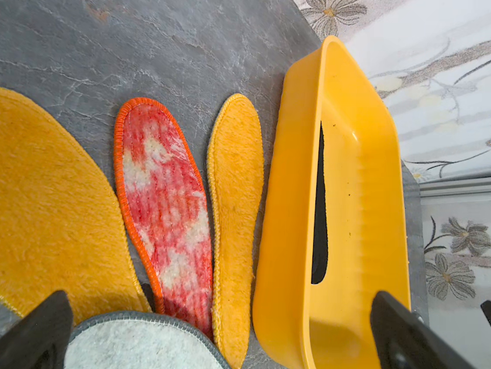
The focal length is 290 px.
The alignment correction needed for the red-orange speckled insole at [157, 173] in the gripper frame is 5 cm left and 3 cm down.
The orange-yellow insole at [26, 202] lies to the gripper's left.
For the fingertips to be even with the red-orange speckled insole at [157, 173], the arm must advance 13 cm.
